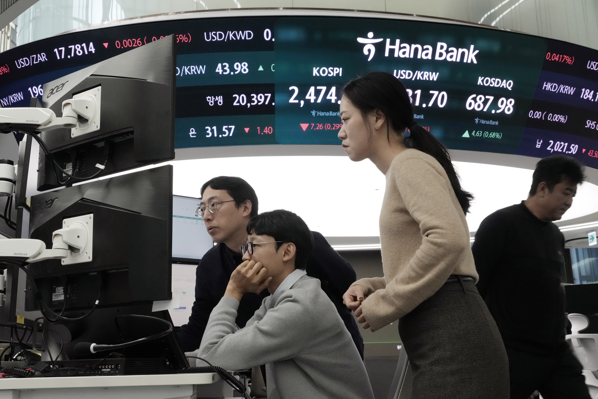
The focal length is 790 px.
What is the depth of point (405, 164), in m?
2.18
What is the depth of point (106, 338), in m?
2.30
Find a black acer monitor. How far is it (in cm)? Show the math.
Position in the image: (117, 115)
Endpoints: (37, 185), (174, 59)
Size in pixels = √((174 - 37)² + (185 - 59)²) = 186 px
Real size ≈ 54.8 cm
Distance = focal length · real size / size in pixels = 790 · 54.8 / 186 = 232.8 cm
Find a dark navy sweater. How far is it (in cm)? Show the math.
Position in the image: (522, 278)
Endpoints: (506, 207), (539, 352)
Size in pixels = √((539 - 506)² + (352 - 207)²) = 149 px
Real size ≈ 56.1 cm
Distance = focal length · real size / size in pixels = 790 · 56.1 / 149 = 297.4 cm
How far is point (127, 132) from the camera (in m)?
2.30
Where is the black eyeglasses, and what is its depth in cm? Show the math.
Position in the image: (251, 246)
Endpoints: (241, 250), (283, 241)
Size in pixels = √((283 - 241)² + (250 - 241)²) = 43 px
Real size ≈ 14.3 cm
Distance = focal length · real size / size in pixels = 790 · 14.3 / 43 = 262.7 cm
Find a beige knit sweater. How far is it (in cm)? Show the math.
Position in the image: (415, 238)
Endpoints: (399, 317), (433, 158)
Size in pixels = √((433 - 399)² + (317 - 158)²) = 163 px
Real size ≈ 43.5 cm
Distance = focal length · real size / size in pixels = 790 · 43.5 / 163 = 210.8 cm
